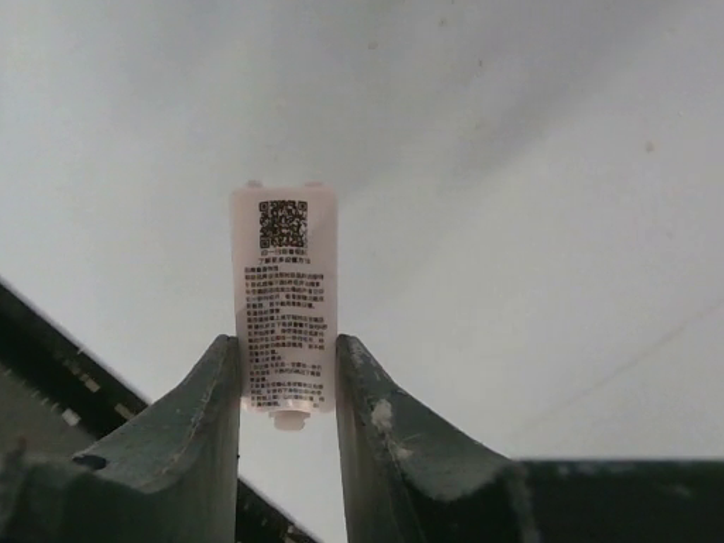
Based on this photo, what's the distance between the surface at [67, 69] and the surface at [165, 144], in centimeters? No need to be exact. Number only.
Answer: 4
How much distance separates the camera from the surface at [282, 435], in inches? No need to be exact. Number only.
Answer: 9
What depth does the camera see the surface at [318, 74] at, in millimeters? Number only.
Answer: 188
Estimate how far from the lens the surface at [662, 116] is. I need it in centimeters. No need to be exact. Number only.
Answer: 19
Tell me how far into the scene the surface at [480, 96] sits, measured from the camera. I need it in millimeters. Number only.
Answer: 188
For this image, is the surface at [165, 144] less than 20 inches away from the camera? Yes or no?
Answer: yes
